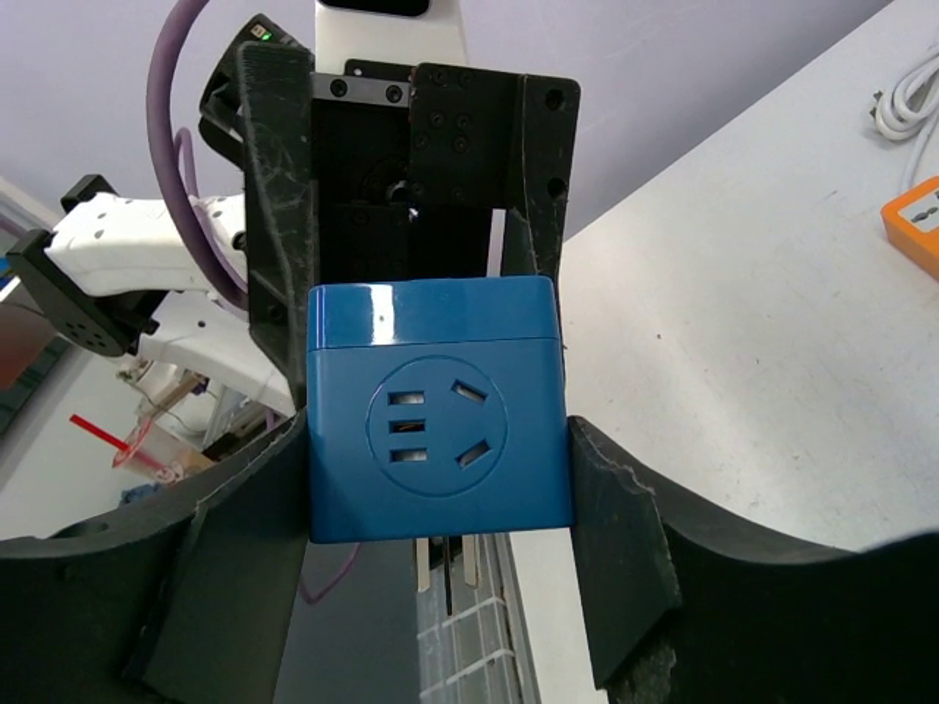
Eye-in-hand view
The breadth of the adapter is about 0.057 m.
